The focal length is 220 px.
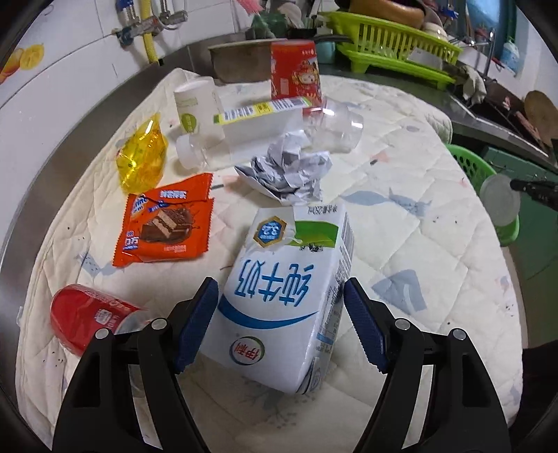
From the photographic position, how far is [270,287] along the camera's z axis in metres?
0.112

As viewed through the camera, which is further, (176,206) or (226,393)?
(176,206)

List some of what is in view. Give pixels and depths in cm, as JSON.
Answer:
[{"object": "milk carton", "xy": [289, 296], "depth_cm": 10.5}, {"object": "quilt", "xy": [418, 216], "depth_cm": 18.6}]

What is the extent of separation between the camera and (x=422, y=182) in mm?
210

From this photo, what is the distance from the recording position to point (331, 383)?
117mm

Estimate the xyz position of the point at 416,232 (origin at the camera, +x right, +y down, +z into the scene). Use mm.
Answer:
(130, 7, 177)

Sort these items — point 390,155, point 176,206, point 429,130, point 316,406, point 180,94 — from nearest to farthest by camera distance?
point 316,406 < point 176,206 < point 180,94 < point 390,155 < point 429,130

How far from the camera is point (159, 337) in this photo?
0.205 feet

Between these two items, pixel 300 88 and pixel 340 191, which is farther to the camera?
pixel 300 88

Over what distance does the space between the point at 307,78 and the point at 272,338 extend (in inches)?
10.96

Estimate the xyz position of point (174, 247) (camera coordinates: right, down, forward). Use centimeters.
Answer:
(-8.8, 1.8, 16.1)

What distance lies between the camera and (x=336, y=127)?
0.226m

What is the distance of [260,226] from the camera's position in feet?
0.454

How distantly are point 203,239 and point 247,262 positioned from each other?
61 mm

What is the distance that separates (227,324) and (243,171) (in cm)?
13.0

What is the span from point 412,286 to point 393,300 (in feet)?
0.073

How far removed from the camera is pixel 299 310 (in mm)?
100

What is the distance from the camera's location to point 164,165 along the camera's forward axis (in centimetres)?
24.3
